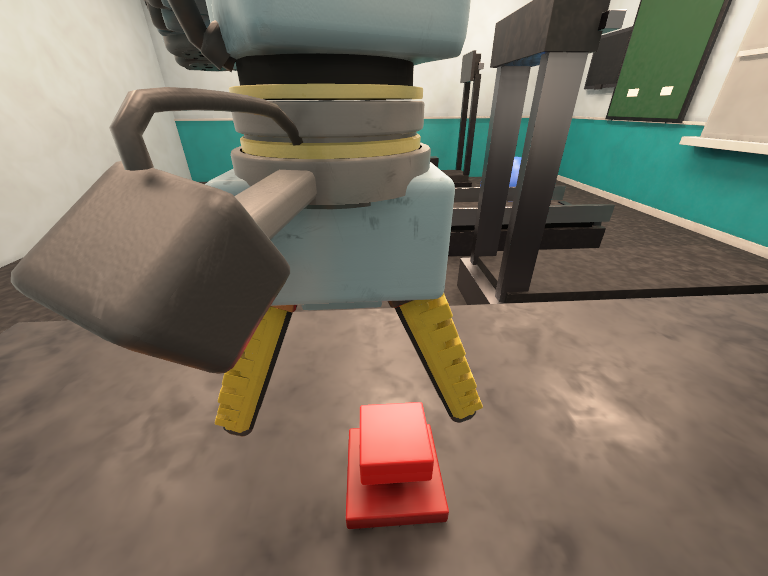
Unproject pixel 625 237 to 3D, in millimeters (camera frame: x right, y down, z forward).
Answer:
(2370, -496, 3134)

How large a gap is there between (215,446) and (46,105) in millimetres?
4561

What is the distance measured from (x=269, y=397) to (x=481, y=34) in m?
6.224

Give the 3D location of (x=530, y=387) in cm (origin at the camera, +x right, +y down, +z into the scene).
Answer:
(15.0, 10.2, 32.7)

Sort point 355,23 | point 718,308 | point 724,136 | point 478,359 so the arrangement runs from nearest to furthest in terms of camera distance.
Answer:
point 355,23, point 478,359, point 718,308, point 724,136

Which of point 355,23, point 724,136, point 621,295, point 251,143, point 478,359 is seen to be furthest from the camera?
point 724,136

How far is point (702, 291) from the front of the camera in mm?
1728

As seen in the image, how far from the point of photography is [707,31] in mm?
3046

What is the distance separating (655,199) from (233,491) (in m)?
4.916

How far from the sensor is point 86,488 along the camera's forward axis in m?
0.243

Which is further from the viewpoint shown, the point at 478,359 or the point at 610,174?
the point at 610,174

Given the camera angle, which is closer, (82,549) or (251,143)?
(251,143)

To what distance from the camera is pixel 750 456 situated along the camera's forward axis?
262 mm

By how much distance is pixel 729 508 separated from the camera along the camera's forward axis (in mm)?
228

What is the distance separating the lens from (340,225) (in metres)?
0.104

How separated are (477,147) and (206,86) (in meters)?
4.498

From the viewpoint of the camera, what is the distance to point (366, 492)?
0.226 m

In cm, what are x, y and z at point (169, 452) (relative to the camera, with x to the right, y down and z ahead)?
(-18.0, 13.8, 26.8)

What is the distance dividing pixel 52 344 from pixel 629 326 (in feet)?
2.385

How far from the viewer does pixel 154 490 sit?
0.791 ft

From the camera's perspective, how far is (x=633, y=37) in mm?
3870

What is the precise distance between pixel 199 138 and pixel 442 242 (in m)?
6.503
